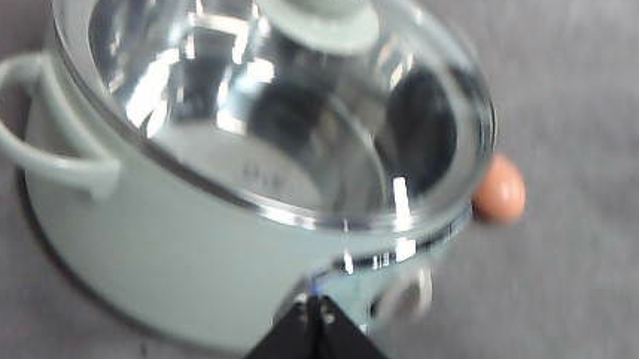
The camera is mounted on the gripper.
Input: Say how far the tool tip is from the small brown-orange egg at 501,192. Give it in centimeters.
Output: Approx. 42.2 centimeters
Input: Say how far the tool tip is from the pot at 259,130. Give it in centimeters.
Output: Approx. 35.8 centimeters
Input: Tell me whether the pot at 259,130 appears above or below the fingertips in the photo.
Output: Above
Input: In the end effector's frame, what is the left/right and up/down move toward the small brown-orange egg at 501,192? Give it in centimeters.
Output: 14.6 centimeters right, then 12.1 centimeters down
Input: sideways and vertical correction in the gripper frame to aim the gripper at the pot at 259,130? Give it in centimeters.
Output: 3.9 centimeters left, then 6.2 centimeters down
